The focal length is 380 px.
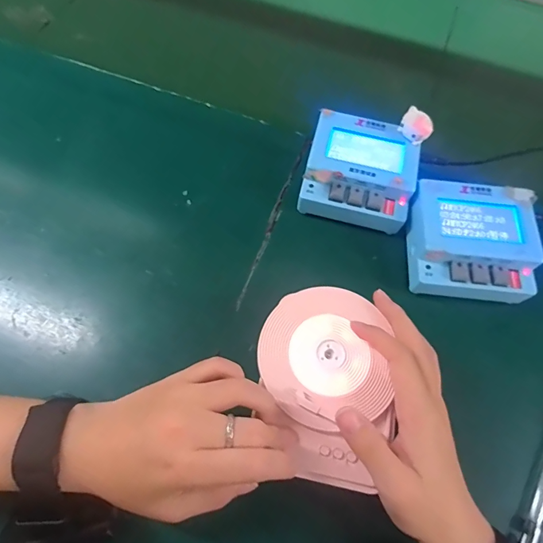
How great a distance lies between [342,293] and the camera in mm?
290

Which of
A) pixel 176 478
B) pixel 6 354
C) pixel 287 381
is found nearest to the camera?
pixel 176 478

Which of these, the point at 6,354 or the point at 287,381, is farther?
the point at 6,354

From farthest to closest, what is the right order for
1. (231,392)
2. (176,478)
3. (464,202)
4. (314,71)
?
(314,71) > (464,202) > (231,392) > (176,478)

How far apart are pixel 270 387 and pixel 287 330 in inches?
1.68

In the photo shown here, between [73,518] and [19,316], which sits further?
[19,316]

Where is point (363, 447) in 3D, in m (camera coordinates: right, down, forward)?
(0.053, 0.102, 0.221)

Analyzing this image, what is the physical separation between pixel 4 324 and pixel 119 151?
0.206 meters

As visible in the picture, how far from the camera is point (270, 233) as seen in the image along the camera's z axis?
371 millimetres

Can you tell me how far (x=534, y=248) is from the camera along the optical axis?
325 mm

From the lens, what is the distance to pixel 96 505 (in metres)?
0.245

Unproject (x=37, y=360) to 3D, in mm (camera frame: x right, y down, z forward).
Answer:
(-191, 73, 309)

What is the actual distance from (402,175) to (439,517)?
0.873 feet

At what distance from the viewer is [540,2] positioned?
0.512m

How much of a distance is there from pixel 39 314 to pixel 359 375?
27.0cm

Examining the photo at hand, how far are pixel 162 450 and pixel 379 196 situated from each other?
10.77 inches

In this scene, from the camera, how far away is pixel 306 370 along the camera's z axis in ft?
0.889

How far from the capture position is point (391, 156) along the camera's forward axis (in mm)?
359

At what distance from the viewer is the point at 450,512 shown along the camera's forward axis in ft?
0.734

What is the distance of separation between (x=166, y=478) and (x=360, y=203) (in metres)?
0.267

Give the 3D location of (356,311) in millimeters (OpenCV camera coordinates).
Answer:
(64, 30, 284)

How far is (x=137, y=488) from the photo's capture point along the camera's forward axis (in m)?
0.215

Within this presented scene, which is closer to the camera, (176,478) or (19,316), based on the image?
(176,478)
